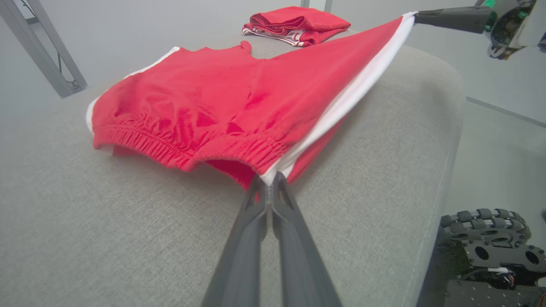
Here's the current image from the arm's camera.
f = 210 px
Tell me how far into the scene the point at x=350, y=264 sits, measured from the camera. -> roughly 0.155 m
quick check: the shorts located at x=299, y=23 or the table located at x=85, y=221 closer to cam? -> the table
Assess if the point at x=108, y=117 is at a larger distance from the camera than the point at x=346, y=264. True or false? -> true
Find the real distance, not the image one, between the shorts located at x=299, y=23 and the table located at x=85, y=221. -> roughly 0.441 m
